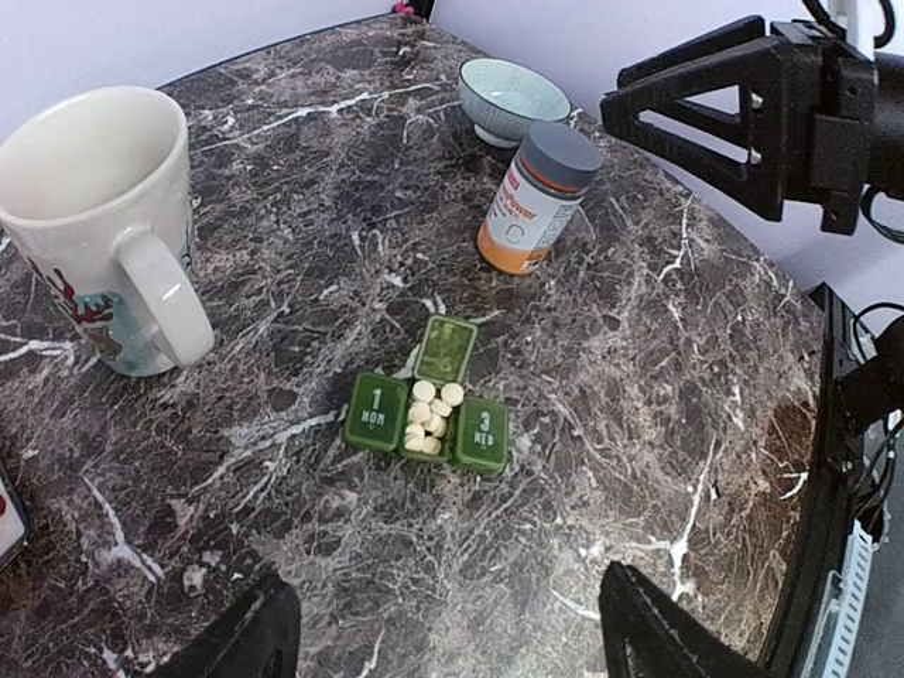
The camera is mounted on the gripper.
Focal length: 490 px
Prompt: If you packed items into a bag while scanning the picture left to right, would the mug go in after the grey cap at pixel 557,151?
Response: No

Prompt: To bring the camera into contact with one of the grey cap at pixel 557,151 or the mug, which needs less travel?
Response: The mug

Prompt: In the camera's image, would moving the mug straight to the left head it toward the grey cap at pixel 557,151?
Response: No

